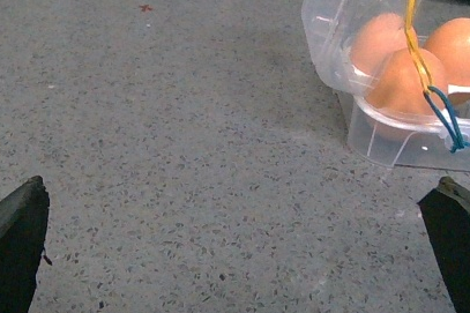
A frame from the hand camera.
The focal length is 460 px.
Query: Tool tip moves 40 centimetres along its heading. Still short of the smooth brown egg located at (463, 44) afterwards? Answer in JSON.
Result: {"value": false}
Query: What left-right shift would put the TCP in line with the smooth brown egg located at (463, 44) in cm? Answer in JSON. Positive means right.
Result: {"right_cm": 15.3}
